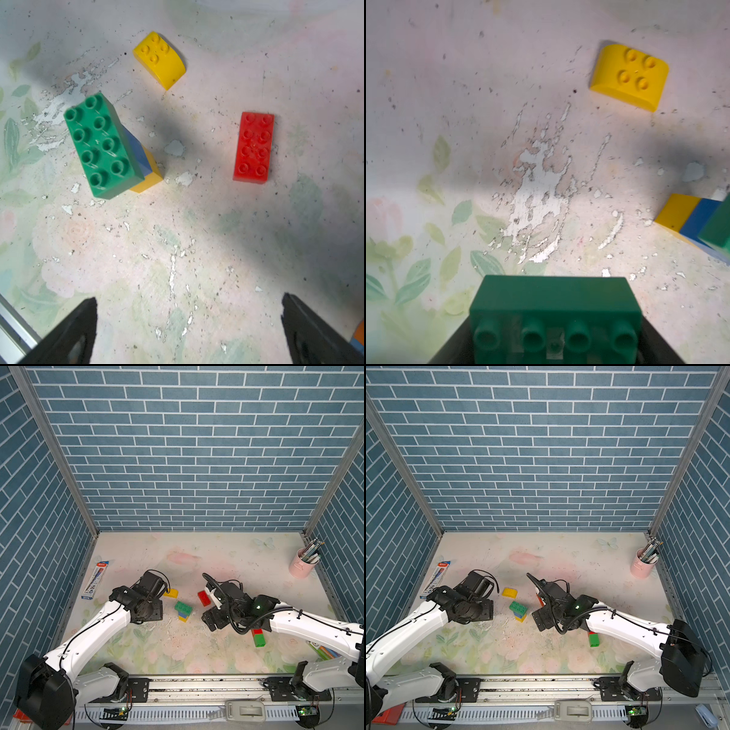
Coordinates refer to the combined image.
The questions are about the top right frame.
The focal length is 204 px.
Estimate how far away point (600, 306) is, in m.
0.068
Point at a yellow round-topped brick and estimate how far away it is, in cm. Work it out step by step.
Pixel: (629, 75)
Edges: (595, 63), (664, 88)
Size in the image = sqrt((664 - 595)^2 + (88 - 63)^2) = 73 px
Real size ≈ 6.1 cm
Depth = focal length * real size / size in the image = 204 * 6.1 / 73 = 17.0 cm
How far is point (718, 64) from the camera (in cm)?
18.5
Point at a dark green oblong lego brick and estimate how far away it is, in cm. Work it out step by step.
Pixel: (555, 310)
Edges: (469, 319), (642, 319)
Size in the image = 642 - 469 = 173 px
Real size ≈ 5.7 cm
Depth = focal length * real size / size in the image = 204 * 5.7 / 173 = 6.7 cm
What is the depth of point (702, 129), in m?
0.191
